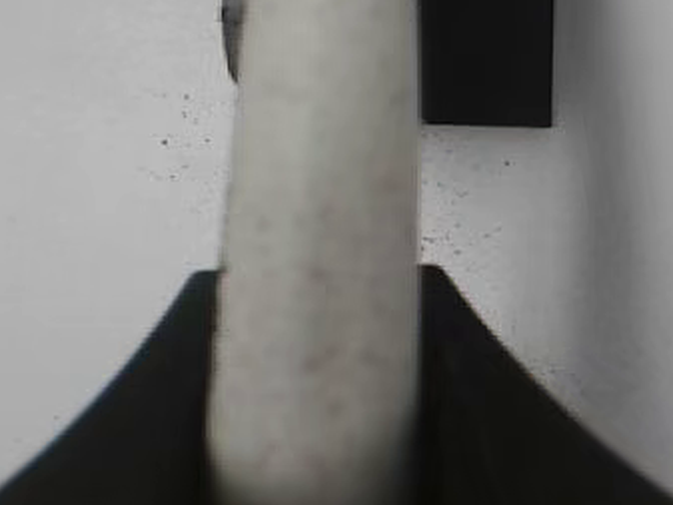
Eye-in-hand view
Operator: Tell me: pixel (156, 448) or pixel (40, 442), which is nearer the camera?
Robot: pixel (156, 448)
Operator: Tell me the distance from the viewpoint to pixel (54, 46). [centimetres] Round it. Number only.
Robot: 26
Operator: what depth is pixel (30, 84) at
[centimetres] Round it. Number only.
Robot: 26
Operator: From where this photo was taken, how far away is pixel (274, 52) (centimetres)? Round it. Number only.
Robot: 9
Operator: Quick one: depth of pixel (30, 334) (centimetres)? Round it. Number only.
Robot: 27
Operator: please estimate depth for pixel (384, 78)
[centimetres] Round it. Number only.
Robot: 9
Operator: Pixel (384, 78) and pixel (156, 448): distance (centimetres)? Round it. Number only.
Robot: 4
